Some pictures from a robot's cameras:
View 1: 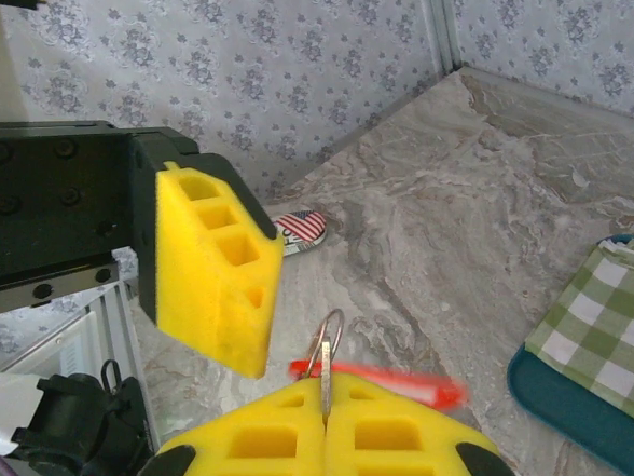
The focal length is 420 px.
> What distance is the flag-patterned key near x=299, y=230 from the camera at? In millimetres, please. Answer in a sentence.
The depth is 595 millimeters.
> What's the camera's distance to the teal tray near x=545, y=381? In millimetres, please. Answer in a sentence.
It's about 381 millimeters away.
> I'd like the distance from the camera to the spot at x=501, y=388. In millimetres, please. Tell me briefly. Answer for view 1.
Depth: 398 millimeters.
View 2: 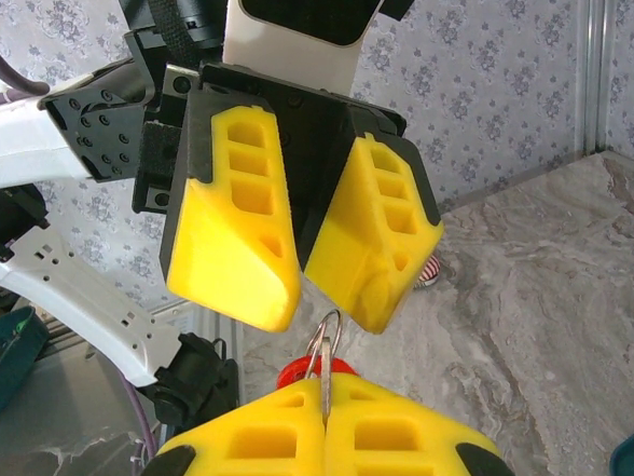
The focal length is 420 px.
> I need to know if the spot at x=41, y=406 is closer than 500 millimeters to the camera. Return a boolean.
False
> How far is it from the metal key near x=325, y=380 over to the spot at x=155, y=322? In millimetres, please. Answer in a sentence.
My estimate is 436 millimeters.
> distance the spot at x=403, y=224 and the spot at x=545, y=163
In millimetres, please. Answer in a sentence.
My estimate is 828 millimeters.
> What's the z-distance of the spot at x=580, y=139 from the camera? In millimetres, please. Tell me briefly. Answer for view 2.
801 millimeters or so.
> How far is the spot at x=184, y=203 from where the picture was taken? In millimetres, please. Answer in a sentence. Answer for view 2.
The depth is 100 millimeters.
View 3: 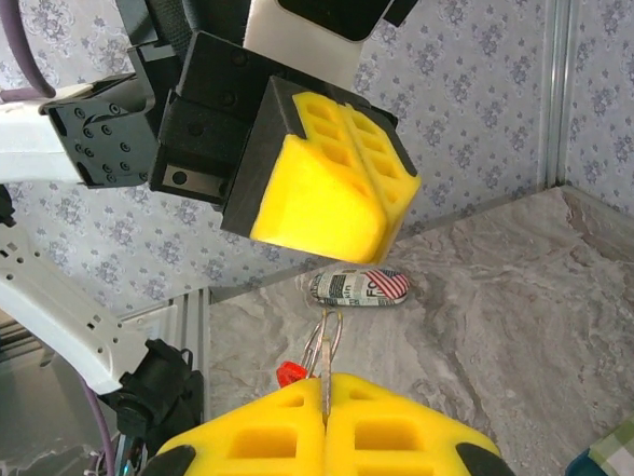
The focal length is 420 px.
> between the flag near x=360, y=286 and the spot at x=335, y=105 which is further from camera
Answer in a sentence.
The flag near x=360, y=286 is deeper.
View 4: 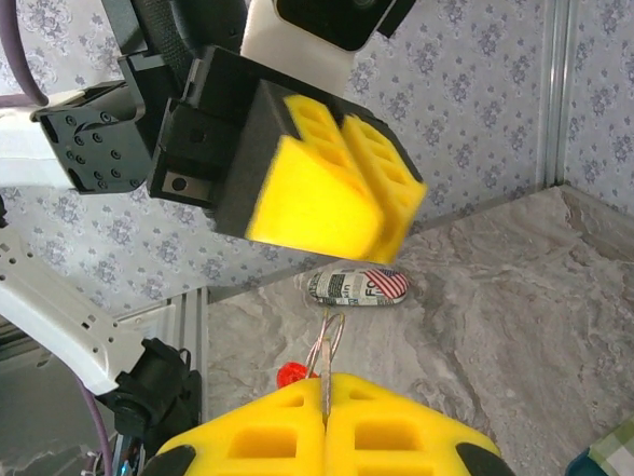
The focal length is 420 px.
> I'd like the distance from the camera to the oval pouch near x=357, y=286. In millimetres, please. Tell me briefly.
Looks like 653 millimeters.
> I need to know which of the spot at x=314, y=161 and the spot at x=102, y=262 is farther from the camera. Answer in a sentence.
The spot at x=102, y=262 is further away.
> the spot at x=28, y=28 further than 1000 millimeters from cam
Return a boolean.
False
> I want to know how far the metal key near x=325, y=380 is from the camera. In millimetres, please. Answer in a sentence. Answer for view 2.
The depth is 82 millimeters.
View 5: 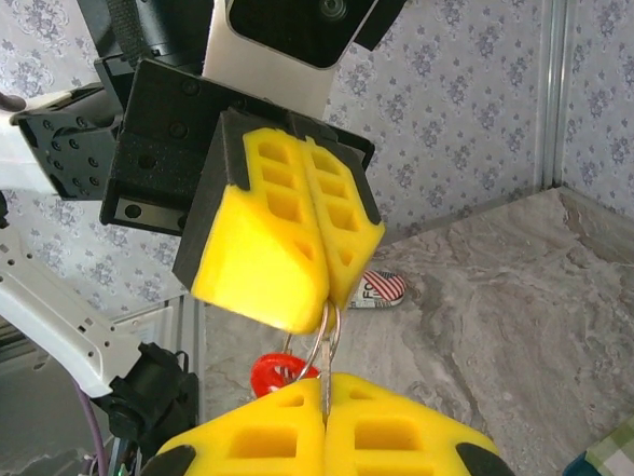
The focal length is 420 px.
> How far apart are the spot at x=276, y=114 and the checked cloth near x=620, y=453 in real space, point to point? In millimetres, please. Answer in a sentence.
That's roughly 460 millimeters.
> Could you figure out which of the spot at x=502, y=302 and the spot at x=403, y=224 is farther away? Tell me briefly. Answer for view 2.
Farther: the spot at x=502, y=302
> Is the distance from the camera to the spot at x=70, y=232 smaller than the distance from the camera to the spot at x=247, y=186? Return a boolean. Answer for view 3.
False
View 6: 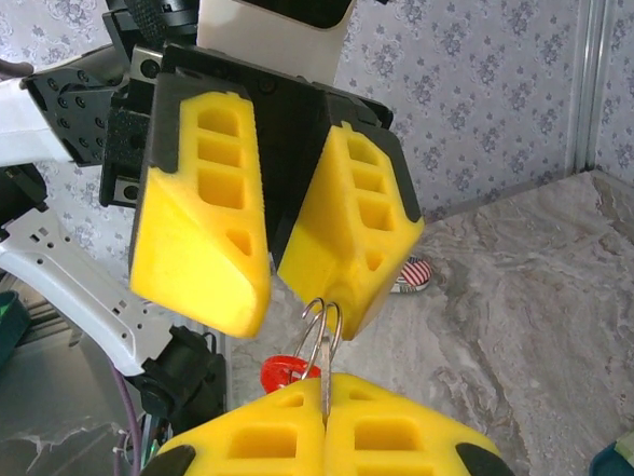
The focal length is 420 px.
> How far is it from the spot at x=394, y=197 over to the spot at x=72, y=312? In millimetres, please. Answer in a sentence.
It's about 423 millimeters.
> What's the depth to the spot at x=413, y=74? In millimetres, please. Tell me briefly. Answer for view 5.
Maybe 703 millimeters.
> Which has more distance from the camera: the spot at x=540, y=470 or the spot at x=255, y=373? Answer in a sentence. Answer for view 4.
The spot at x=255, y=373 is farther.
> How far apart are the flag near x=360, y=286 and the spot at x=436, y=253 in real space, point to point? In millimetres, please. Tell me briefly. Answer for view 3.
About 167 millimeters, straight-line.
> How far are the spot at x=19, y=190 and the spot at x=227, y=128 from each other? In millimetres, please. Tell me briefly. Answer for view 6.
Close to 390 millimeters.
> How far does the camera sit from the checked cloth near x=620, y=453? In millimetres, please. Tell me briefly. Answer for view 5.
Close to 394 millimeters.
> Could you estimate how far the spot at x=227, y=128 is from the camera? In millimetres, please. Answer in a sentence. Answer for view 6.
The spot at x=227, y=128 sits about 113 millimeters away.
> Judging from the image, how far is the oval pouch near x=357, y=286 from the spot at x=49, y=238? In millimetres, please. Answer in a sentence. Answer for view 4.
I get 520 millimeters.
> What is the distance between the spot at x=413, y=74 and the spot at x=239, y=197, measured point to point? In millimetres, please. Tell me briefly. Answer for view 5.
About 680 millimeters.
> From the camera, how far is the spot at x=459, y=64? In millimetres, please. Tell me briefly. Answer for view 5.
About 712 millimeters.
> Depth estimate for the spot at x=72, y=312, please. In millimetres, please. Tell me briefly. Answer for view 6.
About 430 millimeters.
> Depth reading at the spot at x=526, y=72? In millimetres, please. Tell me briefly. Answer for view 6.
Roughly 723 millimeters from the viewpoint.
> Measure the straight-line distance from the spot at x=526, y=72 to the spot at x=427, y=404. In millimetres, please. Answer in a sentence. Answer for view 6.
The distance is about 583 millimeters.
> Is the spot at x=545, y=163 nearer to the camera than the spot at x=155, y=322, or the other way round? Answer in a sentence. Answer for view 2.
The spot at x=155, y=322 is the nearer one.
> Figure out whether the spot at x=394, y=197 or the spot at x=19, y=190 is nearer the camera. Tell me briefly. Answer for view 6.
Closer: the spot at x=394, y=197
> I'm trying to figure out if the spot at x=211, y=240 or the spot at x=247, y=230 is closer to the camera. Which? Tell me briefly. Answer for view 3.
the spot at x=247, y=230
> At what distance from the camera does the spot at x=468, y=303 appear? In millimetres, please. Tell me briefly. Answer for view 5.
About 619 millimeters from the camera.
